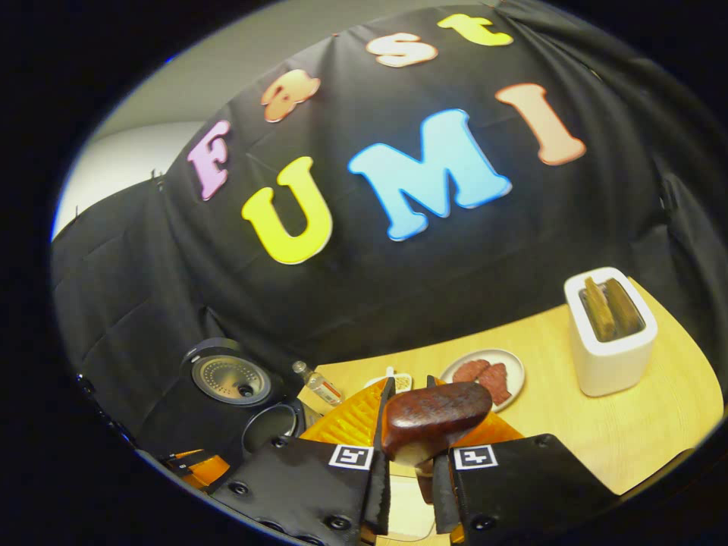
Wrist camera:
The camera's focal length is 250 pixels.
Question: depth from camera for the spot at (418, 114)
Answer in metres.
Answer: approx. 0.521 metres

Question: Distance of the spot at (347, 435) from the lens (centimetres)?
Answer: approx. 8.0 centimetres

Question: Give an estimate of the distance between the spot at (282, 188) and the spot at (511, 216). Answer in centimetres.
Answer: approx. 68.5 centimetres

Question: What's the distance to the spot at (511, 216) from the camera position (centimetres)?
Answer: approx. 53.3 centimetres

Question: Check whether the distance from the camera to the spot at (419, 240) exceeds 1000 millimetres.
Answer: nope

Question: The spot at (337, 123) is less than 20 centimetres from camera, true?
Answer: nope

